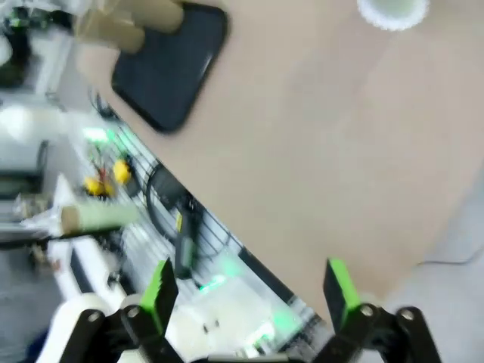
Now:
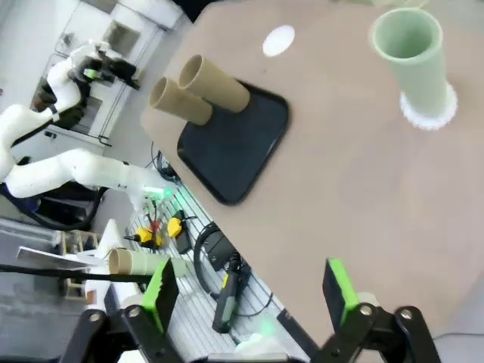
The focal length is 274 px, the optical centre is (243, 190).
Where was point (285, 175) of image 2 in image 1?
[227, 92]
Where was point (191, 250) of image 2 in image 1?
[141, 191]
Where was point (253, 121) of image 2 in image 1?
[189, 38]
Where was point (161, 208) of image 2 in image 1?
[105, 152]
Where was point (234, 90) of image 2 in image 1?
[165, 7]
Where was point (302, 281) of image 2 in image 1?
[257, 211]
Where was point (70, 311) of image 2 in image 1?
[43, 279]
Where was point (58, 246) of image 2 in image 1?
[20, 213]
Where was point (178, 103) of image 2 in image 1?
[104, 30]
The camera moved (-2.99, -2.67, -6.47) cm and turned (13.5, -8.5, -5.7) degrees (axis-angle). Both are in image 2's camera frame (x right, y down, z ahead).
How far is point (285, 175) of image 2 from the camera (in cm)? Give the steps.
Match in image 1: (227, 92)
Lens distortion: too large to triangulate
Estimated depth ≈ 51.0 cm
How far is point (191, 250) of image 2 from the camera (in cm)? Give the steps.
Match in image 1: (141, 191)
Lens distortion: too large to triangulate
Estimated depth ≈ 87.8 cm
